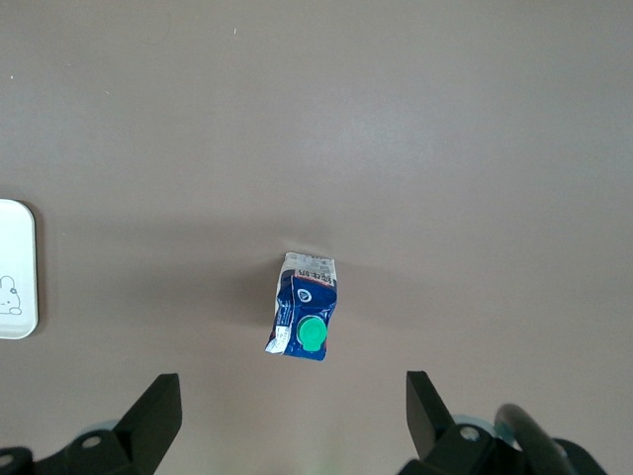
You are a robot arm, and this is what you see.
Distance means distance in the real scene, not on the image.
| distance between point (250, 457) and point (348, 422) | 18.1 centimetres. |
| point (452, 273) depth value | 60.9 centimetres. |
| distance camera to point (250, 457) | 65.7 centimetres. |
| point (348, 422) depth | 64.9 centimetres. |
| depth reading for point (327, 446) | 65.6 centimetres. |
